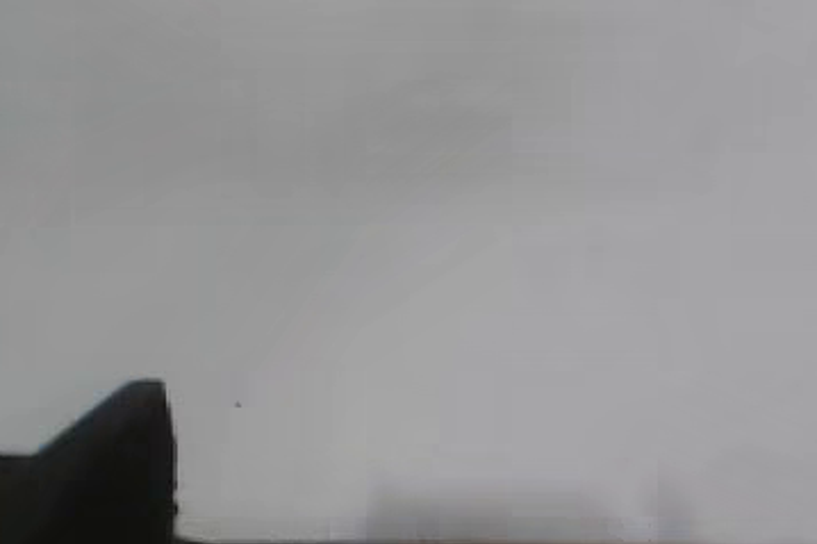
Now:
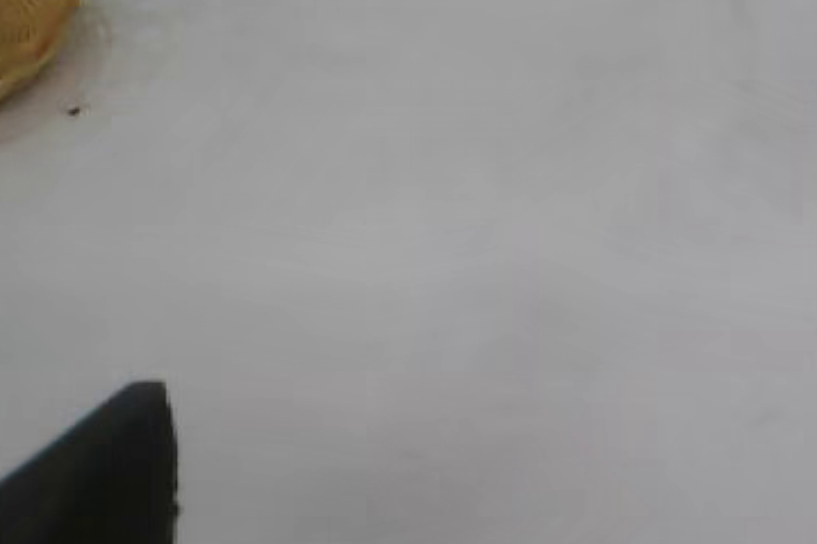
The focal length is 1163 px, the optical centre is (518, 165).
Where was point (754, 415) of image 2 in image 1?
[688, 128]
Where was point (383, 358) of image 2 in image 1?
[302, 68]
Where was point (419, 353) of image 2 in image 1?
[341, 63]
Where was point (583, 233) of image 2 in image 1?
out of view
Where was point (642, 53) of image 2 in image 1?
out of view
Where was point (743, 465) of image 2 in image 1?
[673, 181]
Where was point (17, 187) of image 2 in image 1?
out of view
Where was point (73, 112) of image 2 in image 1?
out of view
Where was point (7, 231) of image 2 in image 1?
out of view
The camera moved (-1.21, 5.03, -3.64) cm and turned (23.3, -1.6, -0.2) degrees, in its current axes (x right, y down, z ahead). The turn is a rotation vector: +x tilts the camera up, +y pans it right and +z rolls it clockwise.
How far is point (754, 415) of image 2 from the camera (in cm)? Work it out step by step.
Same point in image 1: (688, 128)
Lens distortion: small
Without the rotation = (688, 128) rotated by (-23.3, 1.6, 0.2) degrees = (735, 624)
Parallax in y = 624 − 415 = 209 px
Pixels from centre = 624 − 165 = 459 px
Depth = (focal length × move down − pixels from centre × move ahead) ÷ parallax = (1163 × 5.03 − 459 × (-3.64)) ÷ 209 = (5849.89 − (-1670.76)) ÷ 209 = 7520.65 ÷ 209 = 36.0 cm
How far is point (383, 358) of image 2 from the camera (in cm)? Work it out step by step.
Same point in image 1: (302, 68)
Lens distortion: small
Without the rotation = (302, 68) rotated by (-23.3, 1.6, 0.2) degrees = (325, 553)
Parallax in y = 553 − 358 = 195 px
Pixels from centre = 553 − 165 = 388 px
Depth = (focal length × move down − pixels from centre × move ahead) ÷ parallax = (1163 × 5.03 − 388 × (-3.64)) ÷ 195 = (5849.89 − (-1412.32)) ÷ 195 = 7262.21 ÷ 195 = 37.2 cm
